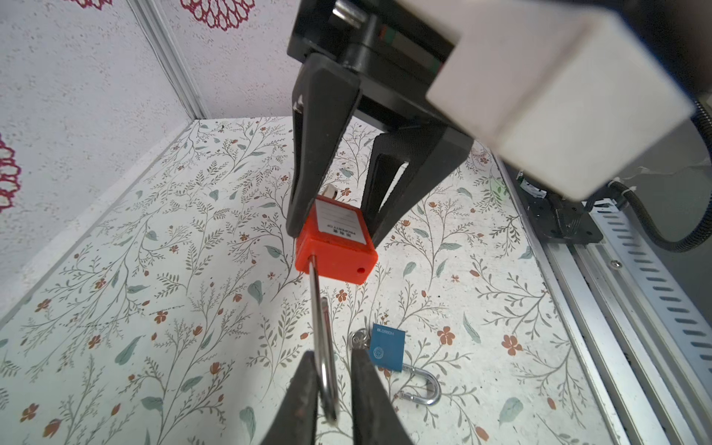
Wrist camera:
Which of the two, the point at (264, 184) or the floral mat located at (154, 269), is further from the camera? point at (264, 184)
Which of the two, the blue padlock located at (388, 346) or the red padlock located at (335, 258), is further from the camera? blue padlock
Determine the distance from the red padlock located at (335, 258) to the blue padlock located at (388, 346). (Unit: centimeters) 17.9
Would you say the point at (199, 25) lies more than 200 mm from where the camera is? yes
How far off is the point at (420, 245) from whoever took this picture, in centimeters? 34.6
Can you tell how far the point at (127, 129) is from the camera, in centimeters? 55.4
